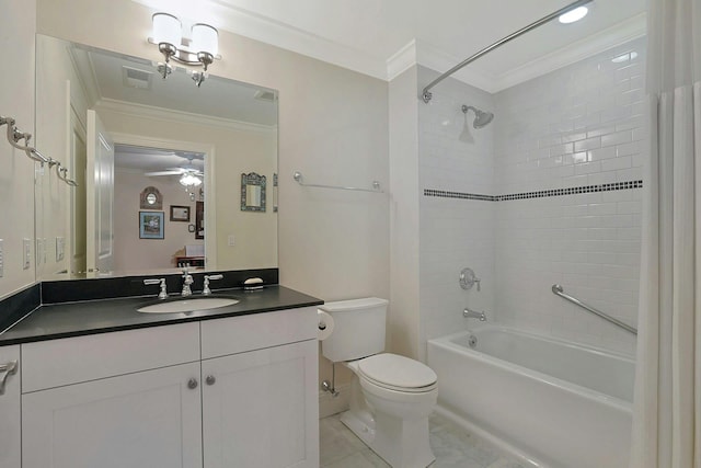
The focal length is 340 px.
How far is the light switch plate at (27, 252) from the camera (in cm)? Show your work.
Opposite edges: (27, 238), (27, 269)
Actual span ≈ 12.1 cm
Span in the image = 269 − 238 = 31 px
Depth = focal length × actual span / span in the image = 340 × 12.1 / 31 = 132.7 cm
